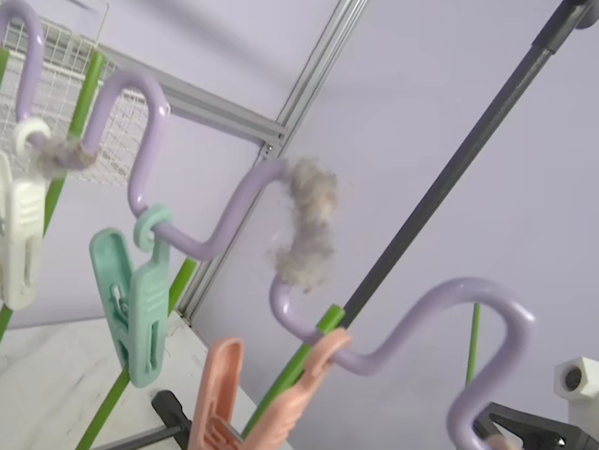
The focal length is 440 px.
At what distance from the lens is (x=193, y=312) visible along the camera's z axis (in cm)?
96.1

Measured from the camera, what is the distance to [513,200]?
716mm

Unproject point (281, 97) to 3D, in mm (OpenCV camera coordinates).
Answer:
(-41, -207, 841)

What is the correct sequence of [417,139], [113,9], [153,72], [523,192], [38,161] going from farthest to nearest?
[417,139] > [523,192] > [153,72] > [113,9] > [38,161]

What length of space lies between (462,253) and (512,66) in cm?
24.2

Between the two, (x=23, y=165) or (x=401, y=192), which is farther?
(x=401, y=192)

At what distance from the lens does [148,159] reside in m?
0.124

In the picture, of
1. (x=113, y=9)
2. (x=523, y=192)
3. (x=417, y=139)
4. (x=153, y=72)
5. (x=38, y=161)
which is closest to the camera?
(x=38, y=161)

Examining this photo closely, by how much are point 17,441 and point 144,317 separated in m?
0.460

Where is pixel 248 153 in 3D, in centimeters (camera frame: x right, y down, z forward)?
(-10.1, -12.2, 85.4)

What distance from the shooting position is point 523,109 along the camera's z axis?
2.363 feet

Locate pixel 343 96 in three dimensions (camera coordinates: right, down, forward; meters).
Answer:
(0.062, -0.199, 0.838)

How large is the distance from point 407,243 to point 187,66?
1.225 ft

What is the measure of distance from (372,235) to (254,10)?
37.2 centimetres

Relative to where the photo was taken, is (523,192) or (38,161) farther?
(523,192)

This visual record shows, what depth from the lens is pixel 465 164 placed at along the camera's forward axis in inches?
18.44

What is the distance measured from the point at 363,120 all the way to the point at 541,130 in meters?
0.238

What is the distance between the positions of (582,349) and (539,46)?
39.1cm

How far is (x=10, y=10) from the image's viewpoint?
133 mm

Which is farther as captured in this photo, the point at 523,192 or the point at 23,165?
the point at 523,192

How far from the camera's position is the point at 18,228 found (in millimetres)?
144

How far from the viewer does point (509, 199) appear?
71.6 centimetres

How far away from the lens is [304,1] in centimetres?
76.0
